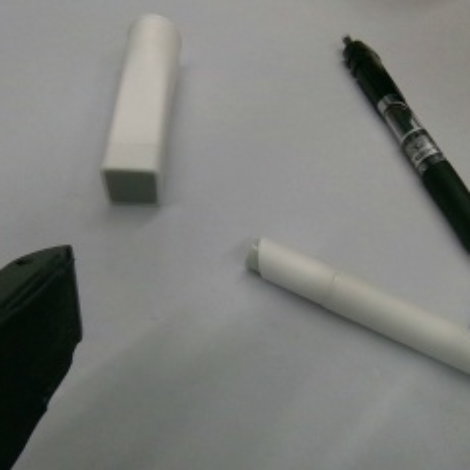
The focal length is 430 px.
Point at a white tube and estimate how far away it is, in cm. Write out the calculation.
Location: (286, 269)
Edges: (387, 335), (402, 303)
Size in the image = √((402 − 387)² + (335 − 303)²) = 35 px
True size ≈ 1.1 cm
Distance from the camera = focal length × true size / size in the image = 430 × 1.1 / 35 = 13.5 cm
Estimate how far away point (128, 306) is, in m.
0.134
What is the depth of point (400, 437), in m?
0.120
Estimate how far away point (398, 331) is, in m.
0.134
